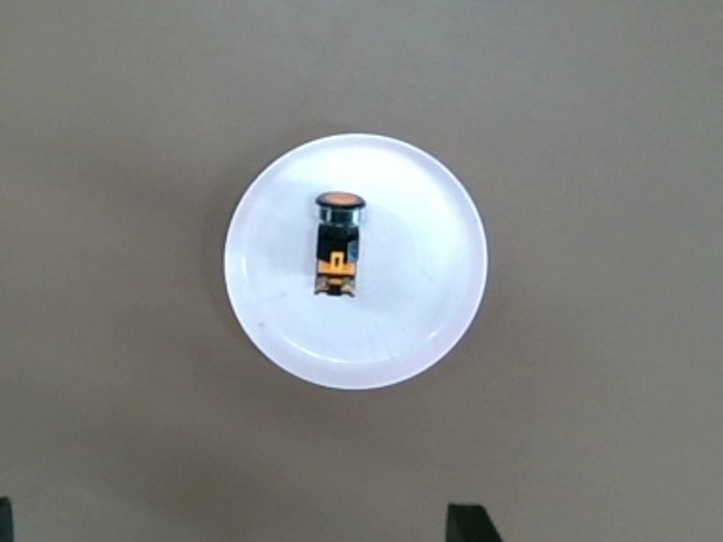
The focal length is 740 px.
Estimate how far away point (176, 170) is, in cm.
53.3
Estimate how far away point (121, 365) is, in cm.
56.5
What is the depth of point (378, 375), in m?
0.545
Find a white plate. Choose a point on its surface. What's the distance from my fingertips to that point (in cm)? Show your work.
Where the fingertips would meet: pixel (236, 521), depth ≈ 16.4 cm
White plate: pixel (422, 270), depth ≈ 53.6 cm
Ahead = object depth − fingertip depth = 53.6 − 16.4 = 37.2 cm
Right of the fingertips ≈ 11.0 cm
Down from the fingertips ≈ -4.7 cm
Total distance = √(ahead² + right² + down²) = √(37.2² + 11.0² + (-4.7)²) = 39.1 cm
